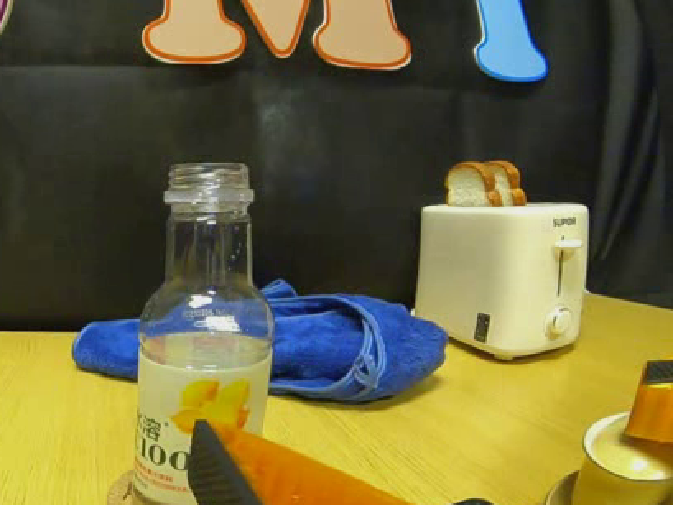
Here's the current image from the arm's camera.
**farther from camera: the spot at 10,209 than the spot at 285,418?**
Yep.

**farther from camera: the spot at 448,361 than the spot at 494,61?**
Nope.

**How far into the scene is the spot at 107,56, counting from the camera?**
47.9 cm.

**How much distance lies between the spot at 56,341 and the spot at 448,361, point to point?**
40.9 cm.

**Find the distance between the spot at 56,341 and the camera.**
49.1 cm.

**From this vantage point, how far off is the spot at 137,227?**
53.3 cm.

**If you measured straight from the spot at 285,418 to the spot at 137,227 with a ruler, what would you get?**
29.9 cm.

